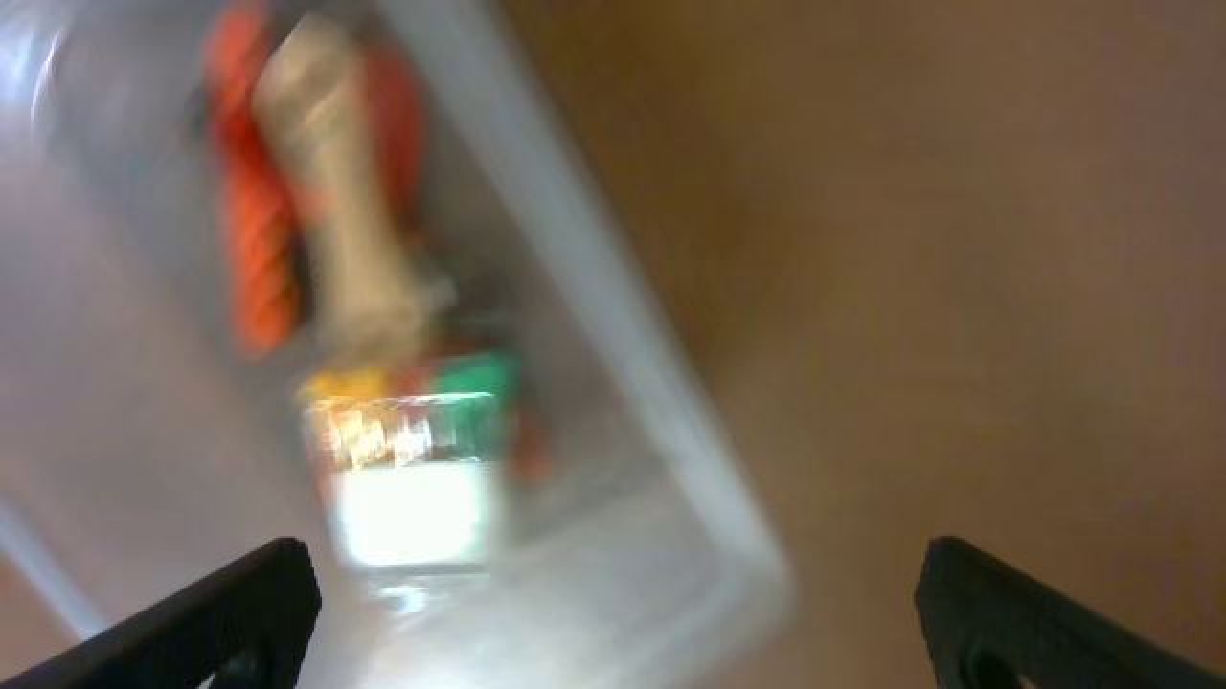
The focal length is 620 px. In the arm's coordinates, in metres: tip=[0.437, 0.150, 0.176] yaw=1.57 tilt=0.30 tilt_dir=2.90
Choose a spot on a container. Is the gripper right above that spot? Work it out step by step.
Container: pixel (156, 477)
Going straight down, the gripper lands at: (577, 362)
Gap right in the picture ≈ -0.192 m
Gap up in the picture ≈ -0.053 m
Picture right, in the arm's axes = (cos(yaw), sin(yaw)) = (cos(1.57), sin(1.57)) = (0.001, 1.000)
Picture up, in the arm's axes = (-sin(yaw), cos(yaw)) = (-1.000, 0.001)
Move = gap right × picture right + gap up × picture up = -0.192 × (0.001, 1.000) + (-0.053) × (-1.000, 0.001) = (0.053, -0.192) m
Goal = tip + move = (0.437, 0.150) + (0.053, -0.192) = (0.490, -0.042) m
Length of the move = √(0.053² + (-0.192)²) = 0.199 m
Lined up (within 0.02 m)? 0.199 ≥ 0.02, so no
